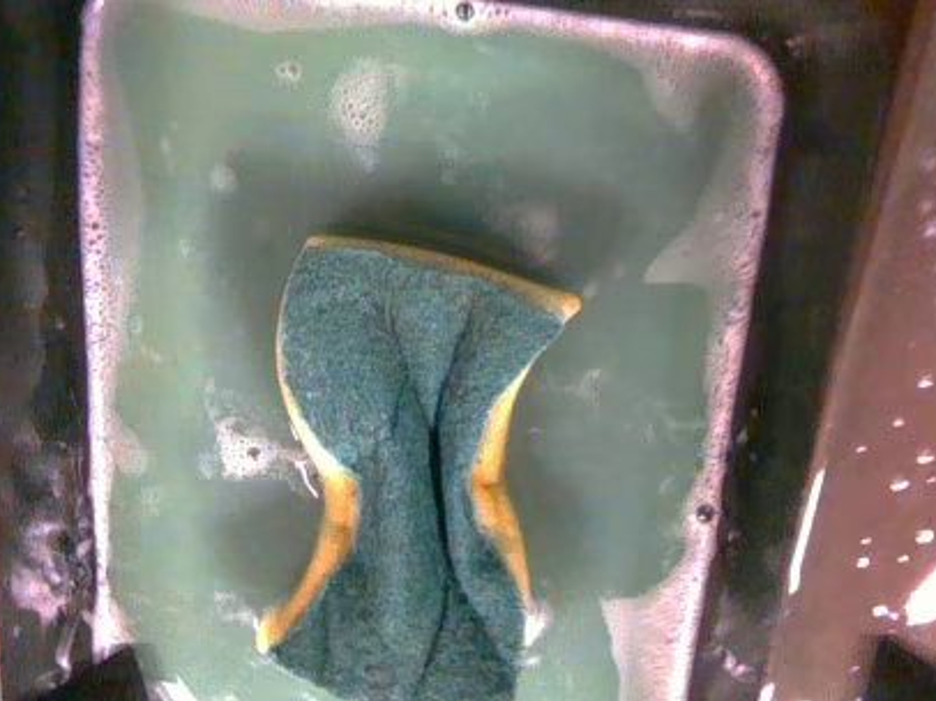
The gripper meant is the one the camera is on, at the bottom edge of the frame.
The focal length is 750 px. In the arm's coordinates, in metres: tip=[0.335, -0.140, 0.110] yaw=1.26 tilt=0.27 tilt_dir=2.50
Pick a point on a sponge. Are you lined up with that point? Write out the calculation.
Sponge: at (406, 473)
Spot straight below the gripper: (474, 477)
Offset right in the image ≈ -0.017 m
Offset up in the image ≈ 0.001 m
Image right, in the arm's axes = (cos(yaw), sin(yaw)) = (cos(1.26), sin(1.26)) = (0.306, 0.952)
Image up, in the arm's axes = (-sin(yaw), cos(yaw)) = (-0.952, 0.306)
Move = offset right × image right + offset up × image up = -0.017 × (0.306, 0.952) + 0.001 × (-0.952, 0.306) = (-0.006, -0.016) m
Target = tip + move = (0.335, -0.140) + (-0.006, -0.016) = (0.329, -0.156) m
Distance to move = √((-0.006)² + (-0.016)²) = 0.017 m
Lined up (within 0.02 m)? 0.017 < 0.02, so yes
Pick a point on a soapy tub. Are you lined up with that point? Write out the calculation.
Soapy tub: at (771, 137)
Spot straight below the gripper: (474, 477)
Offset right in the image ≈ 0.079 m
Offset up in the image ≈ 0.085 m
Image right, in the arm's axes = (cos(yaw), sin(yaw)) = (cos(1.26), sin(1.26)) = (0.306, 0.952)
Image up, in the arm's axes = (-sin(yaw), cos(yaw)) = (-0.952, 0.306)
Move = offset right × image right + offset up × image up = 0.079 × (0.306, 0.952) + 0.085 × (-0.952, 0.306) = (-0.057, 0.101) m
Target = tip + move = (0.335, -0.140) + (-0.057, 0.101) = (0.278, -0.039) m
Distance to move = √((-0.057)² + 0.101²) = 0.116 m
Lined up (within 0.02 m)? 0.116 ≥ 0.02, so no
